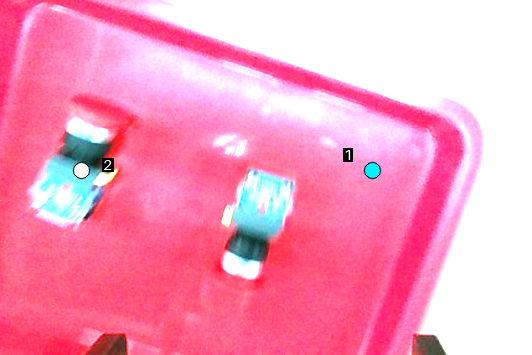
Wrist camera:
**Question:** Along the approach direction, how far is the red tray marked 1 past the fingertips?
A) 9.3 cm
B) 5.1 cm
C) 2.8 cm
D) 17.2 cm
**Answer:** D

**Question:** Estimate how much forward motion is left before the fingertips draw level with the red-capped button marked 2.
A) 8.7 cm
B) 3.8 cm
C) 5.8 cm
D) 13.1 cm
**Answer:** D

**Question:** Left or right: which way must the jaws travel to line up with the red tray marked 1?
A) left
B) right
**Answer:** B

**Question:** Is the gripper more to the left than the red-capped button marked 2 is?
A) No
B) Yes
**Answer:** A

